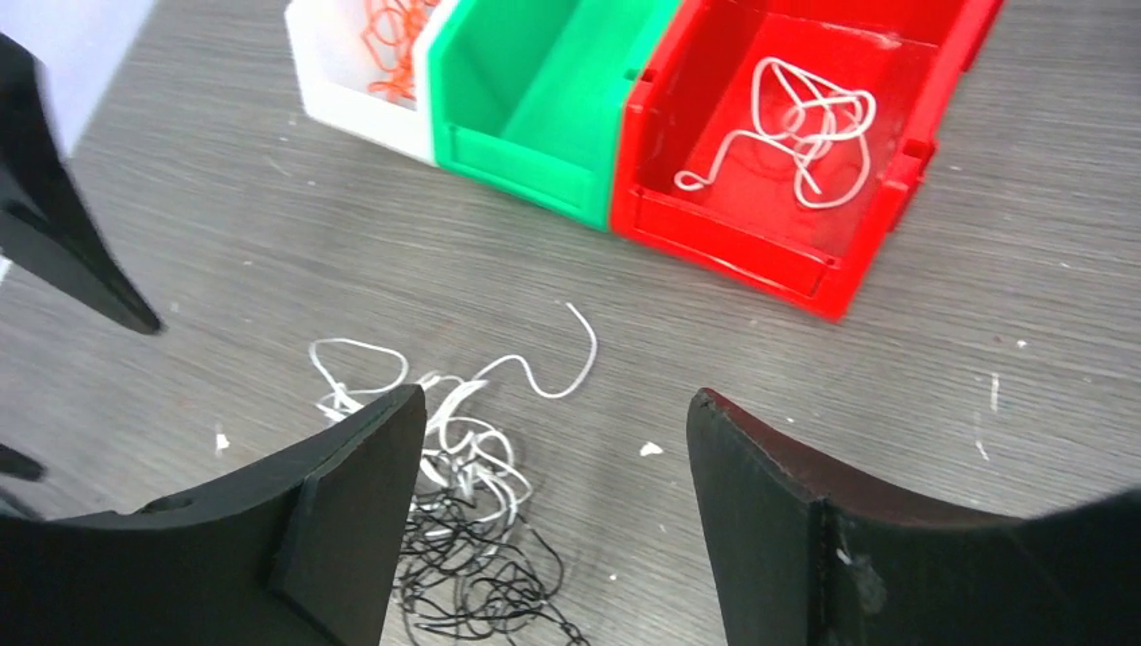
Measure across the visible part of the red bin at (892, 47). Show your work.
True span: about 12.2 cm
Edge pixels: (658, 47), (923, 169)
Span in the image = sqrt((923 - 658)^2 + (169 - 47)^2) = 292 px
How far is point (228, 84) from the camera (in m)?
0.485
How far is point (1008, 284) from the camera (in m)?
0.262
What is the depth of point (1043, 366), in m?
0.249
